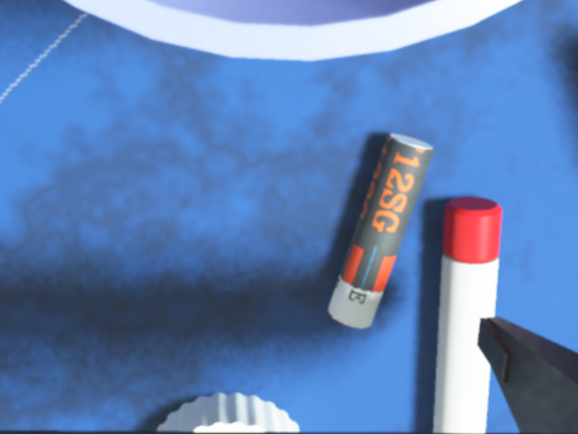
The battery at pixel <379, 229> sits sixteen centimetres from the camera.
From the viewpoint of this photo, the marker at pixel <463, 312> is seventeen centimetres away.
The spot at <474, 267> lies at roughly sixteen centimetres from the camera.
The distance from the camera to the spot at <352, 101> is sixteen centimetres.
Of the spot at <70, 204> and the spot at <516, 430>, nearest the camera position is the spot at <70, 204>.
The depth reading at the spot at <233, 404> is eighteen centimetres.
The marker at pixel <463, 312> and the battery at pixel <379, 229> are three centimetres apart.
